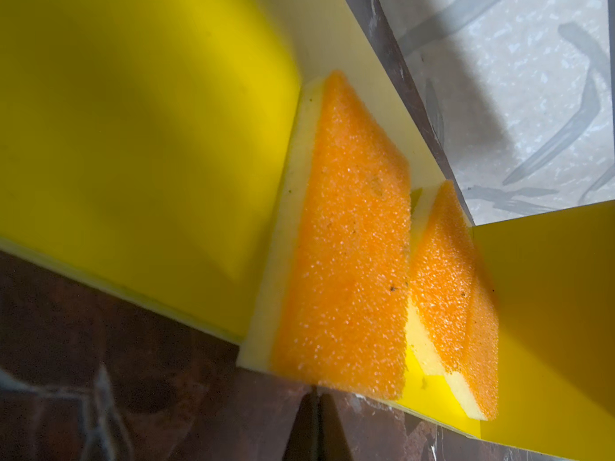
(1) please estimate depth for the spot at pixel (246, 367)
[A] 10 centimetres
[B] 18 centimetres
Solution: [A]
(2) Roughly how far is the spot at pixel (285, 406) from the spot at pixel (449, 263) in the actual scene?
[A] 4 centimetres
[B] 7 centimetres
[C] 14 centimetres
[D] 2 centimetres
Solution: [C]
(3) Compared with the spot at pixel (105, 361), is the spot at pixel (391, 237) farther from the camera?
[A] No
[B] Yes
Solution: [B]
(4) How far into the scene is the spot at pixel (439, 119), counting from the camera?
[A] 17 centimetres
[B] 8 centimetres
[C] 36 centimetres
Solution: [C]
